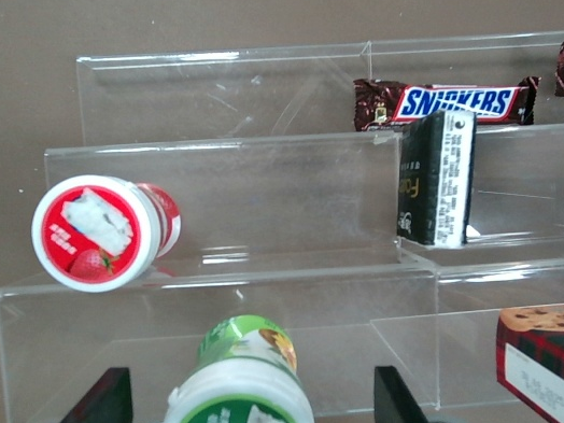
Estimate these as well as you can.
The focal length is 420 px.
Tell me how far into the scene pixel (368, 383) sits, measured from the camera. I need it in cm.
22.4 centimeters
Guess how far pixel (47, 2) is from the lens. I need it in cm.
35.0 centimeters
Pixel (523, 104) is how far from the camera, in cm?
32.4 centimeters
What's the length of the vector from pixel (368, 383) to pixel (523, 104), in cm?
24.7 centimeters
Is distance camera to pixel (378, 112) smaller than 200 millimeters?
nope
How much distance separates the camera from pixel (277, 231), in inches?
12.3 inches
